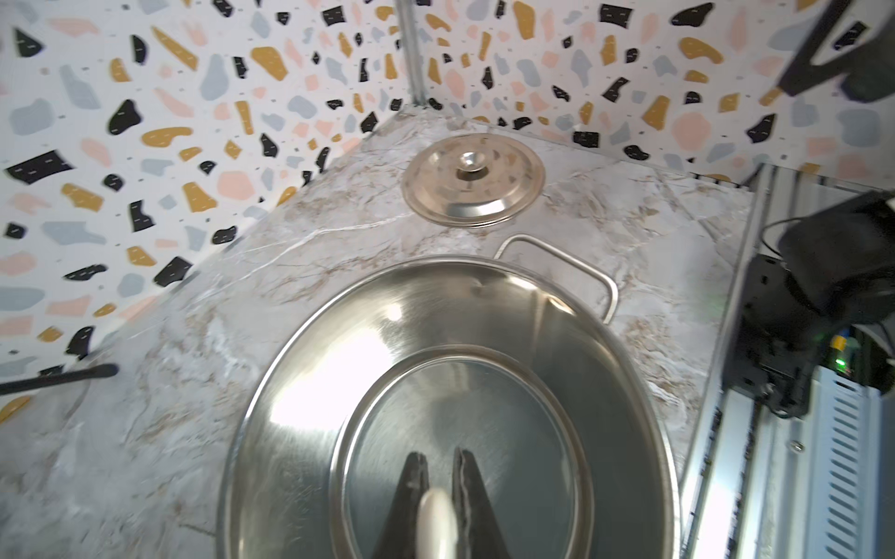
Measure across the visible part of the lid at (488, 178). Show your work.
True span ≈ 25.9 cm
Edge pixels: (401, 185), (544, 174)
Span in pixels = √((544 - 401)² + (185 - 174)²) = 143 px
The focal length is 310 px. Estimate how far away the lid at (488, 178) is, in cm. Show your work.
Distance = focal length × true span / span in pixels = 310 × 25.9 / 143 = 56.1 cm
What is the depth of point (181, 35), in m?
0.431
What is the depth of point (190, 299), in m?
0.497
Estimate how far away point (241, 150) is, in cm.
54.3
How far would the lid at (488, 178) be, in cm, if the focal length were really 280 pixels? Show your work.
Distance = focal length × true span / span in pixels = 280 × 25.9 / 143 = 50.7 cm
